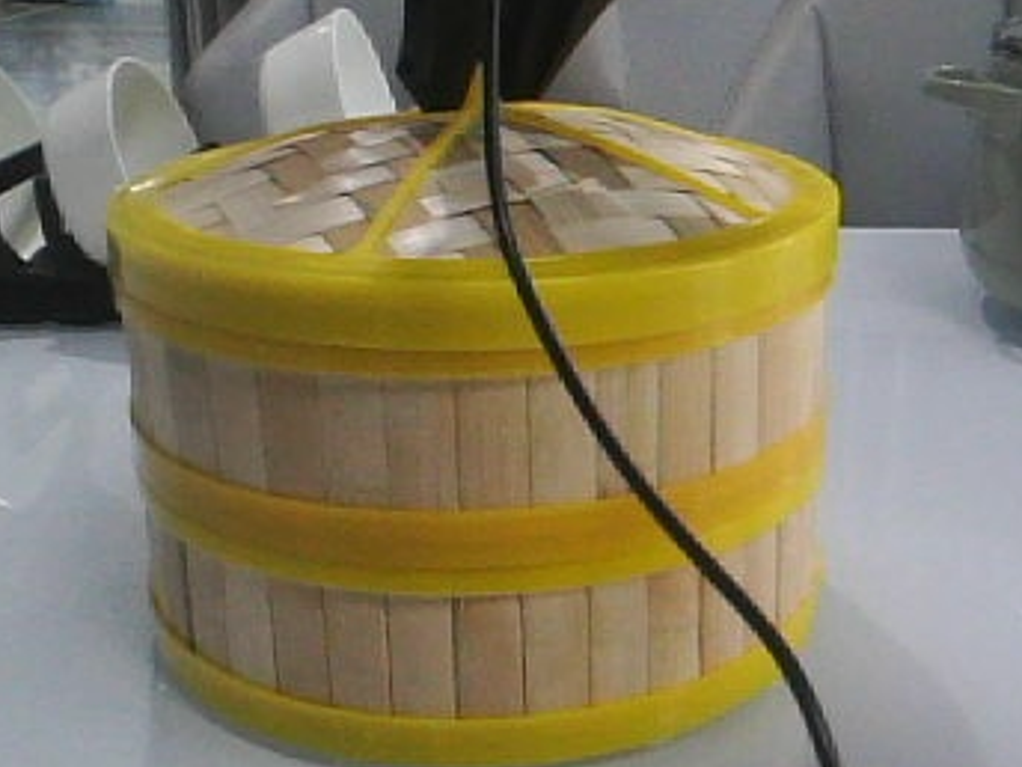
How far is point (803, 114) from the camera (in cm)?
106.6
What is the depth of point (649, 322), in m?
0.36
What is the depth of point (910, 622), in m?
0.48
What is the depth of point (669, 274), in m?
0.36
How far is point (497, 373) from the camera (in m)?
0.36
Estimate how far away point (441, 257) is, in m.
0.37
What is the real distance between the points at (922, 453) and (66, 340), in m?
0.44
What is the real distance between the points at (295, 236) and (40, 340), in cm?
43.3
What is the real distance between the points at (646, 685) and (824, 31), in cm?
81.6
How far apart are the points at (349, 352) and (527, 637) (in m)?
0.09
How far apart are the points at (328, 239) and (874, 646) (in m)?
0.22
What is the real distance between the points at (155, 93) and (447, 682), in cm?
53.5
